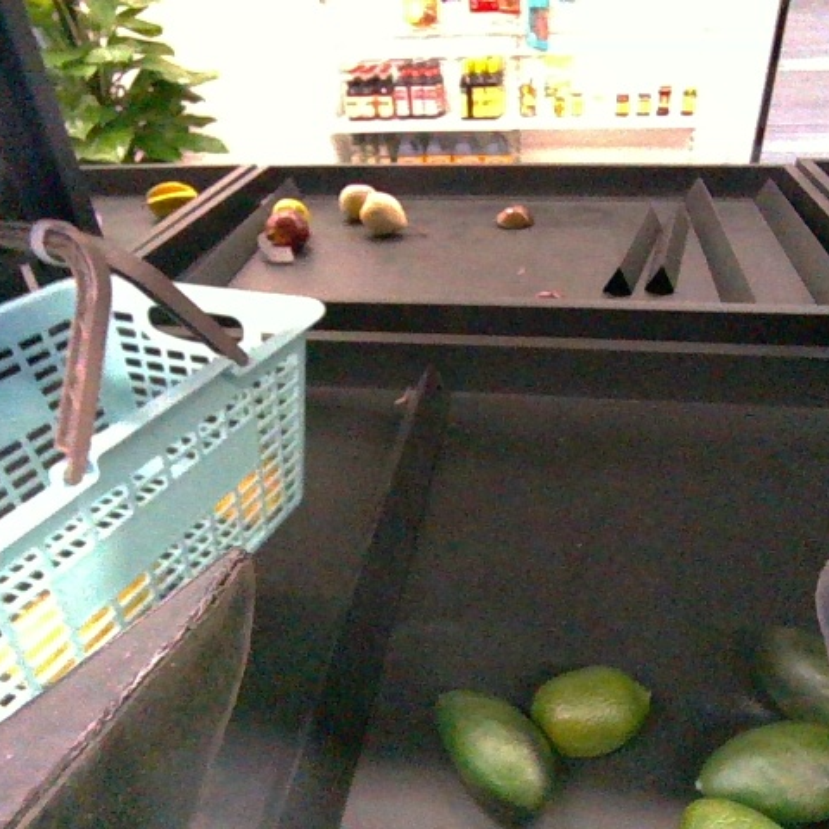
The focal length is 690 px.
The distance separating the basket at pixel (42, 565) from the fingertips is 0.336 metres.
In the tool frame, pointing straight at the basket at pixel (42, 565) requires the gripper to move down.
